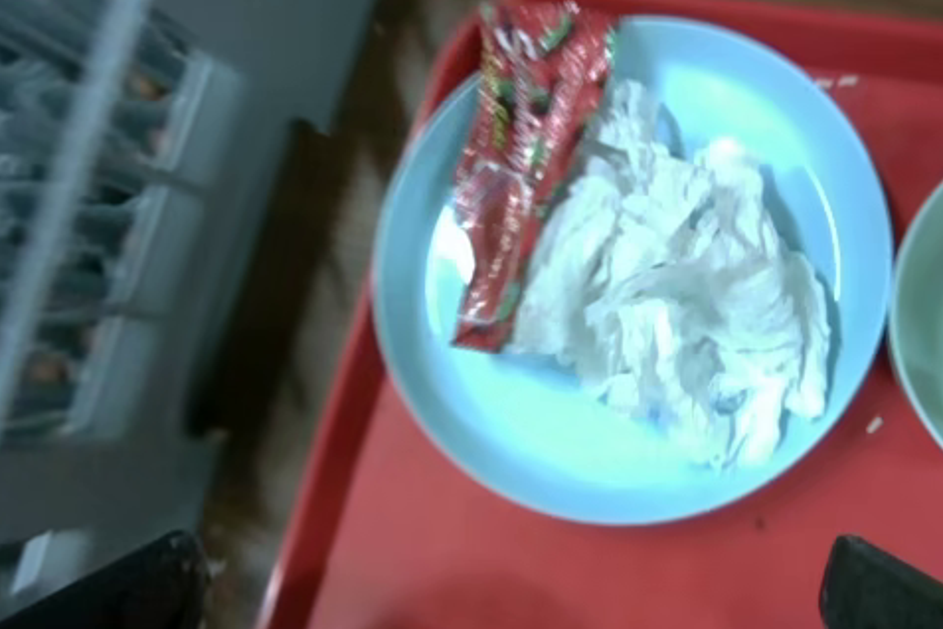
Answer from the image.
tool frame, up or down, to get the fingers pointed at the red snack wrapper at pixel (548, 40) up
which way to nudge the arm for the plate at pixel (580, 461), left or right right
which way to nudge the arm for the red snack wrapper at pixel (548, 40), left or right right
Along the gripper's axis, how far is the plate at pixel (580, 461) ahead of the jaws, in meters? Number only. 0.132
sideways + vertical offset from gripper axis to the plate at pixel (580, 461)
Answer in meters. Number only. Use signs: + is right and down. [0.025, 0.077]
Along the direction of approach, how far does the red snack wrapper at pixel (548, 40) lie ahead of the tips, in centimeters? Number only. 19.6
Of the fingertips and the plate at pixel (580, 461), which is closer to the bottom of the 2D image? the fingertips
